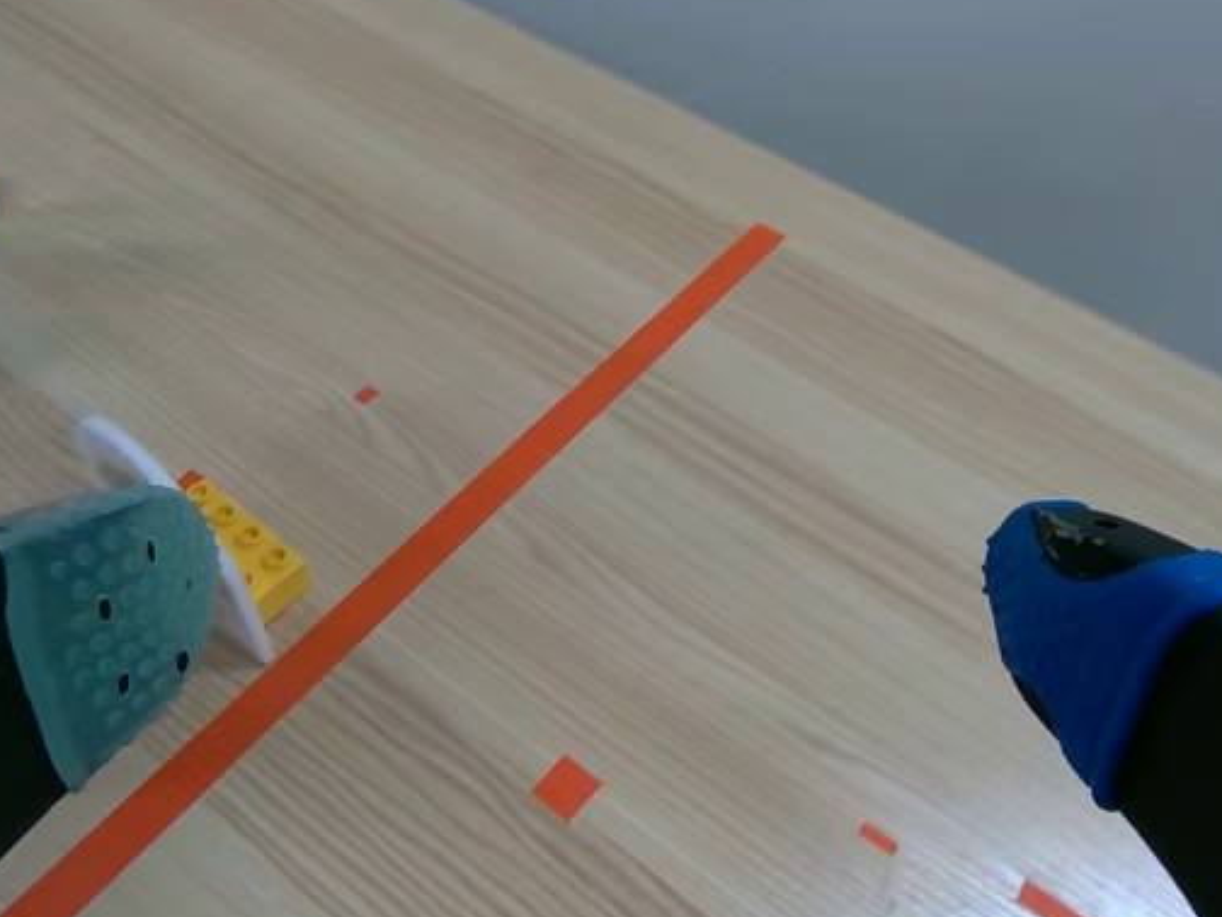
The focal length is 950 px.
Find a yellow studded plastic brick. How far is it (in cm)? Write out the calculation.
Position in the image: (275, 573)
Edge pixels: (222, 490), (290, 602)
Size in pixels = √((290 - 222)² + (602 - 490)²) = 131 px
True size ≈ 5.7 cm
Depth = focal length × true size / size in pixels = 950 × 5.7 / 131 = 41.3 cm
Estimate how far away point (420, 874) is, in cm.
33.8
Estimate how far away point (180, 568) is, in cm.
10.4
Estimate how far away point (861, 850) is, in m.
0.36
